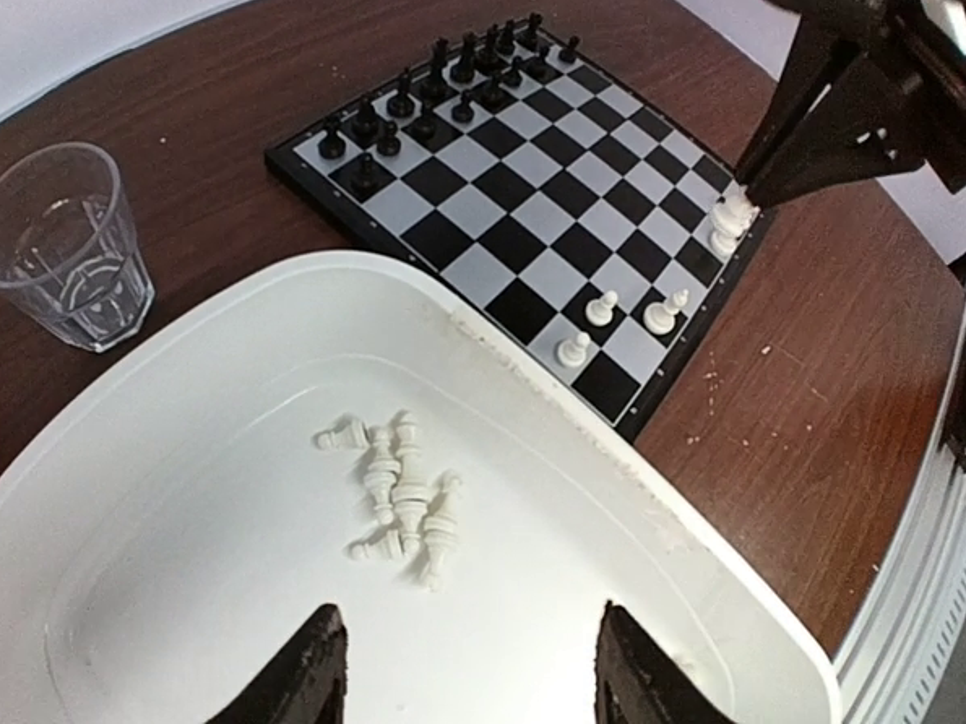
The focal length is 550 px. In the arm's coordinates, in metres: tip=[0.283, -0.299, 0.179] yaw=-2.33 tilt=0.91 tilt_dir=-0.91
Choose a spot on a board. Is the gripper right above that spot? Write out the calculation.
Board: at (570, 195)
Going straight down, the gripper lands at: (408, 615)
Error right in the image ≈ 0.092 m
Error up in the image ≈ 0.252 m
Image right, in the arm's axes = (cos(yaw), sin(yaw)) = (cos(-2.33), sin(-2.33)) = (-0.688, -0.725)
Image up, in the arm's axes = (-sin(yaw), cos(yaw)) = (0.725, -0.688)
Move = error right × image right + error up × image up = 0.092 × (-0.688, -0.725) + 0.252 × (0.725, -0.688) = (0.119, -0.240) m
New position = tip + move = (0.283, -0.299) + (0.119, -0.240) = (0.402, -0.539) m
Length of the move = √(0.119² + (-0.240)²) = 0.268 m
Lined up (within 0.02 m)? 0.268 ≥ 0.02, so no
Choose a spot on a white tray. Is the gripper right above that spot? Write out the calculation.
White tray: at (166, 533)
Going straight down, the gripper lands at: (408, 615)
Error right in the image ≈ -0.121 m
Error up in the image ≈ 0.027 m
Image right, in the arm's axes = (cos(yaw), sin(yaw)) = (cos(-2.33), sin(-2.33)) = (-0.688, -0.725)
Image up, in the arm's axes = (-sin(yaw), cos(yaw)) = (0.725, -0.688)
Move = error right × image right + error up × image up = -0.121 × (-0.688, -0.725) + 0.027 × (0.725, -0.688) = (0.103, 0.069) m
New position = tip + move = (0.283, -0.299) + (0.103, 0.069) = (0.386, -0.230) m
Length of the move = √(0.103² + 0.069²) = 0.124 m
Lined up (within 0.02 m)? 0.124 ≥ 0.02, so no
